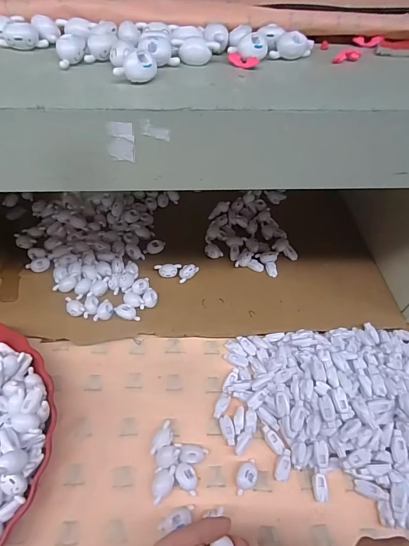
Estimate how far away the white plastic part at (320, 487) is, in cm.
32.8
